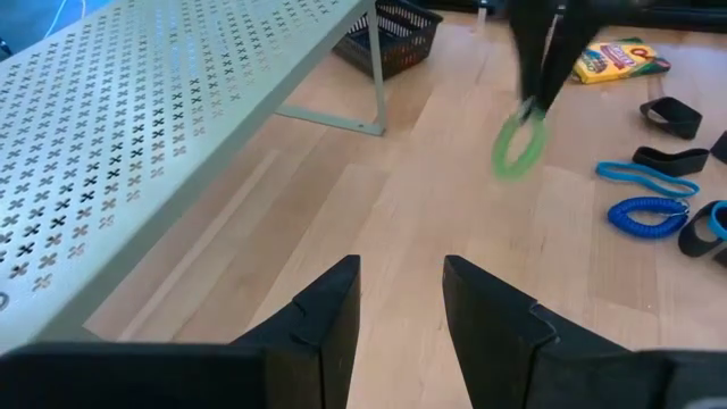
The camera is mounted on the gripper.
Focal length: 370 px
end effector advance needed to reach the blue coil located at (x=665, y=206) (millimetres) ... 195
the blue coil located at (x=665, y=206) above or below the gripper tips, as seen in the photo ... above
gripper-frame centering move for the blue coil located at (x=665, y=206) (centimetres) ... right: 24.2, down: 4.8
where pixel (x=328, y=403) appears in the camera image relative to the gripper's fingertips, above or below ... below
